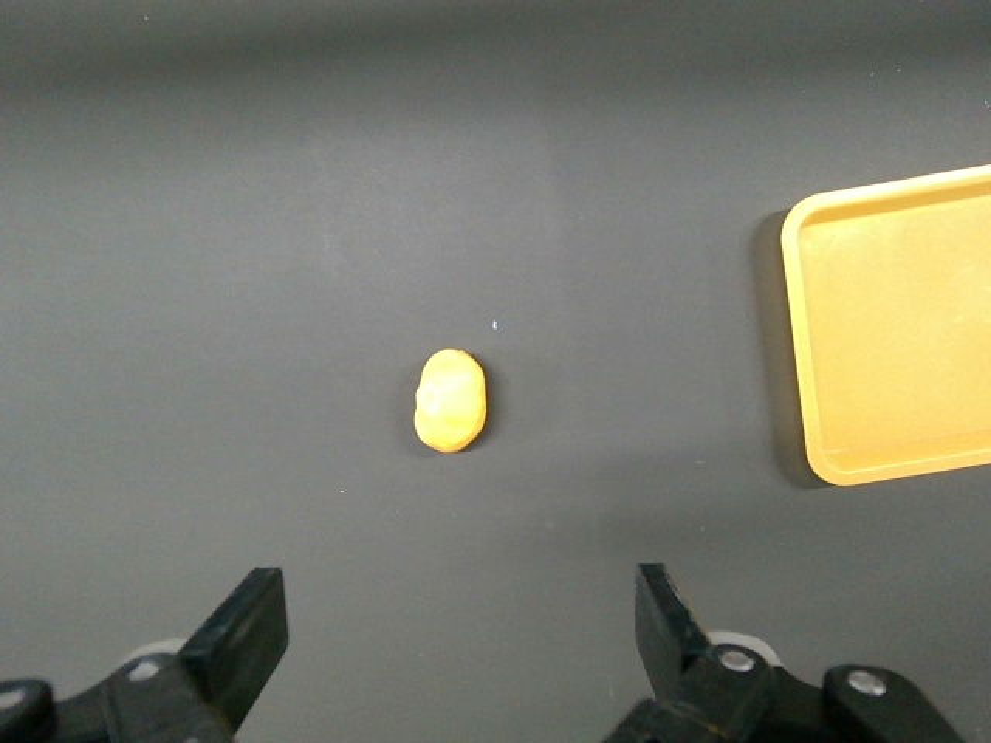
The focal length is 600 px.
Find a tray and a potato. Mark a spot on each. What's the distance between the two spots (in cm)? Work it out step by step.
Tray: pixel (898, 333), depth ≈ 55.0 cm
Potato: pixel (451, 401), depth ≈ 51.3 cm
Offset in the image plane ≈ 41.5 cm
Depth offset = 55.0 - 51.3 = 3.7 cm
Total distance = √(offset in the image plane² + depth offset²) = √(41.5² + 3.7²) = 41.7 cm
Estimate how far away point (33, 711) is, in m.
0.095
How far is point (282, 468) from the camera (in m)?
0.580
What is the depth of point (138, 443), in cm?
58.0
